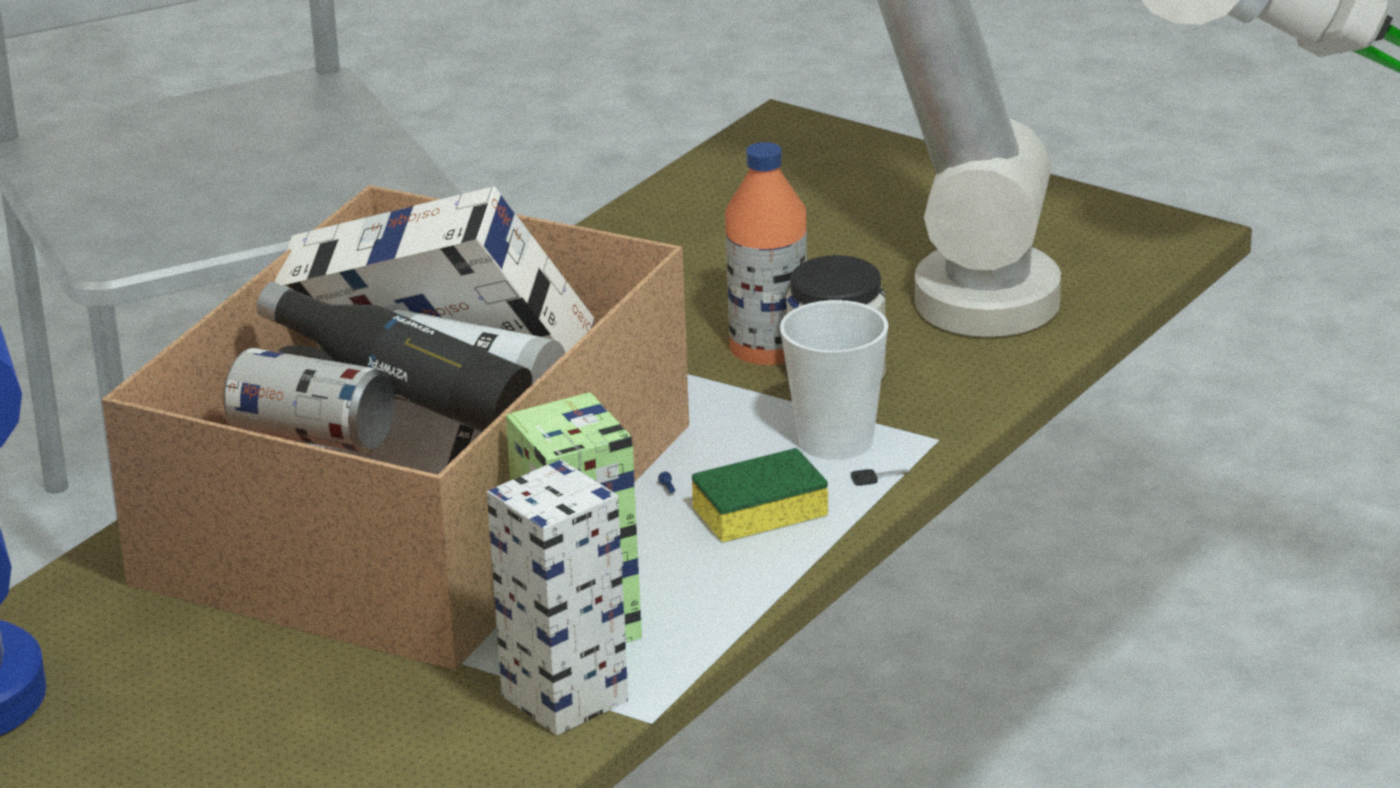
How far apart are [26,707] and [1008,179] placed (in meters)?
0.96

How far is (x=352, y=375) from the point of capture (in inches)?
107.75

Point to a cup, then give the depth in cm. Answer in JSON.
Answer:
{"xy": [834, 375], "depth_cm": 288.7}

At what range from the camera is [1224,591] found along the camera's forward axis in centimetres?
391.5

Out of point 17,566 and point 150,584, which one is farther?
point 17,566

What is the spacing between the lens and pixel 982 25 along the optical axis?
17.276ft

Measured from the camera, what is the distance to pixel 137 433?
272.3cm

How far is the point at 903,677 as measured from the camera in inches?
149.23

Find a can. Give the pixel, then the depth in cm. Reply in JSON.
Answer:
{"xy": [309, 400], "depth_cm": 273.8}

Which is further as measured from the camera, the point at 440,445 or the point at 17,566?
the point at 17,566

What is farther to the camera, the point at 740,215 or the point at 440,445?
the point at 740,215

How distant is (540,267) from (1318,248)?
196.9 cm

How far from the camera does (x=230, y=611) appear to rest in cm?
276.8

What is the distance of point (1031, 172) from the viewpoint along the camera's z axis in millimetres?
3076

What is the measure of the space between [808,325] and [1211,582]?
44.29 inches

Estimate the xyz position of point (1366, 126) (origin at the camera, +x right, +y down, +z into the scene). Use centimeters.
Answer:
(92.7, -37.2, 492.4)

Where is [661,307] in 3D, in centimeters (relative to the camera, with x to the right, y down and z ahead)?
(-3.2, -7.1, 289.8)

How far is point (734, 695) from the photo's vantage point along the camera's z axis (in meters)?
3.77

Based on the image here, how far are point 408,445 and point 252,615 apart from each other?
0.19 metres
